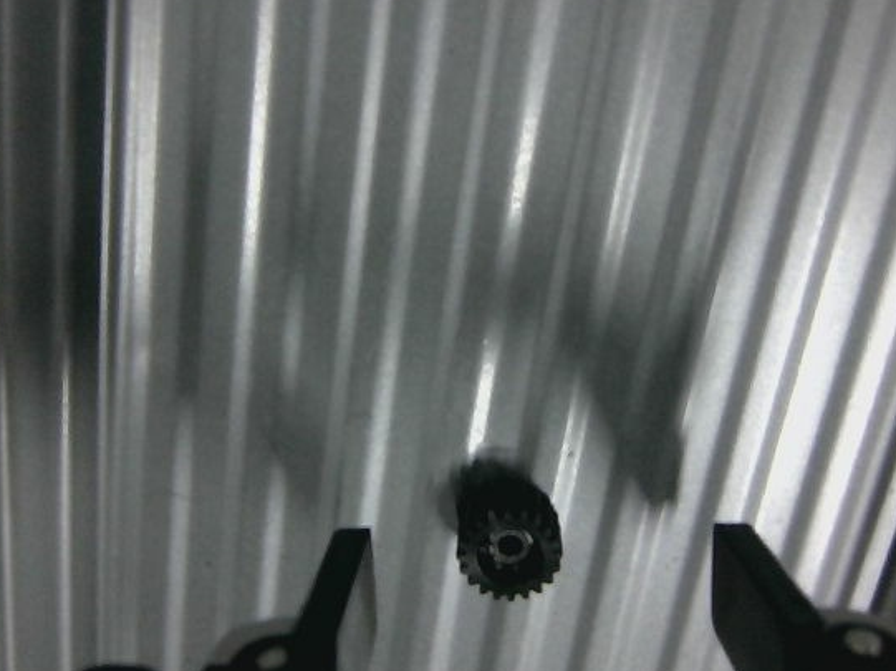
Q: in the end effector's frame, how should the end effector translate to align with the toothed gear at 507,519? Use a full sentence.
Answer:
The planar move that aligns the end effector with the toothed gear at 507,519 is 7 millimetres left and 10 millimetres up.
